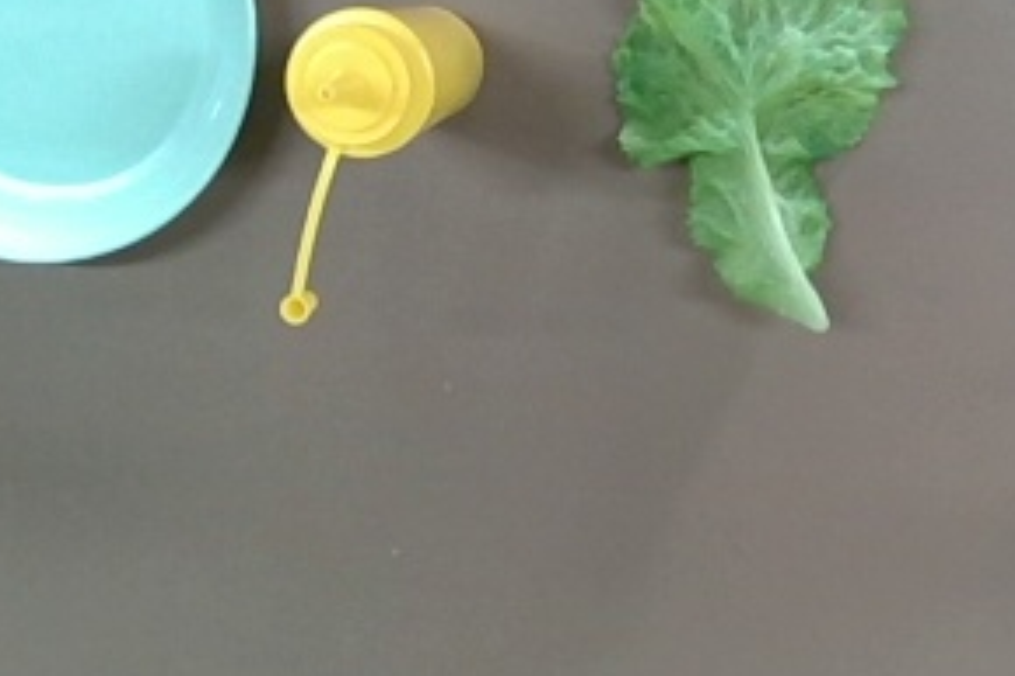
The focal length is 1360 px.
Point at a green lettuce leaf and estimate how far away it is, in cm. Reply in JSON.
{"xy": [764, 33], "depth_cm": 54.8}
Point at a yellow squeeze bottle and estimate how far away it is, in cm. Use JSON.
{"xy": [376, 78], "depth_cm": 42.1}
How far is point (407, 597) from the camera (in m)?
0.62
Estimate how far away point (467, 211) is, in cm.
58.5
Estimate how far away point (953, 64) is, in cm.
56.4
